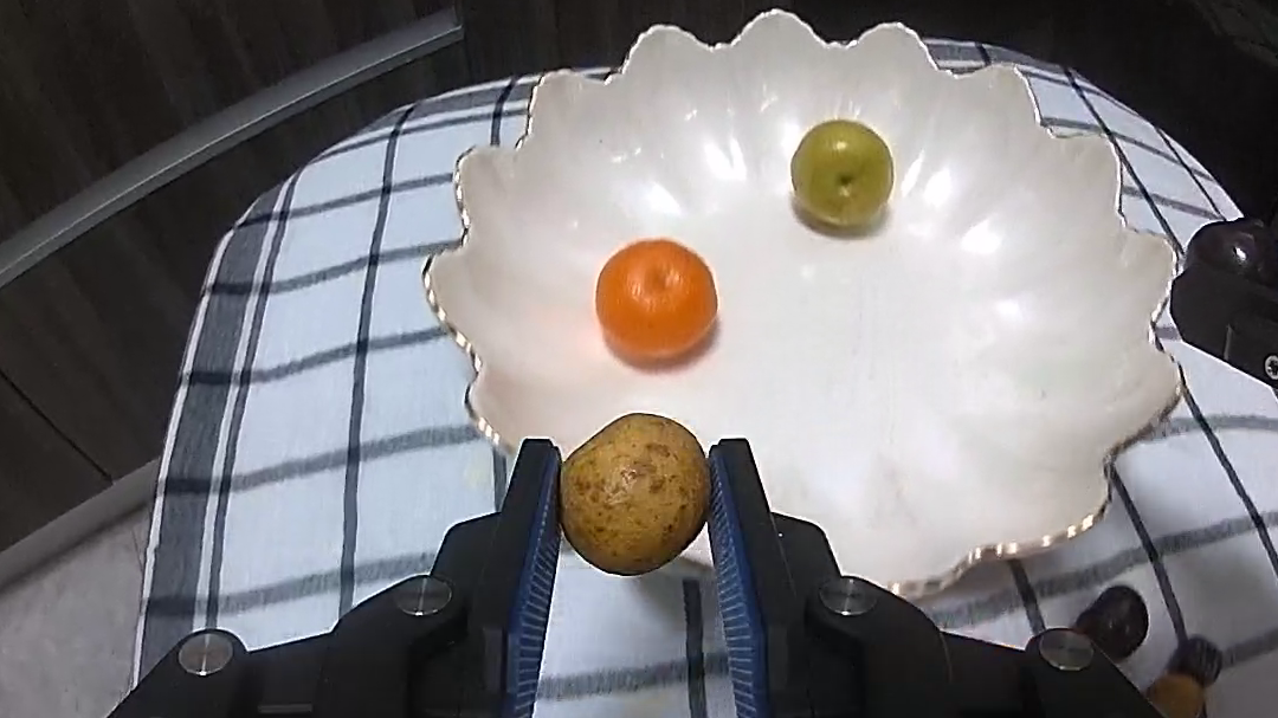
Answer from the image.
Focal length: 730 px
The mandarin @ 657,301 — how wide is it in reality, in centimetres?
Approximately 4.6 cm.
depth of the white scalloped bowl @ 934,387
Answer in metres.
Approximately 0.269 m.
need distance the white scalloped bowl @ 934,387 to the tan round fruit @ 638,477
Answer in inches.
Approximately 7.9 in.
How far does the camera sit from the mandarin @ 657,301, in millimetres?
Approximately 269 mm.
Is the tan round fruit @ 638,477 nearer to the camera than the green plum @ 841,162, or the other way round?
The tan round fruit.
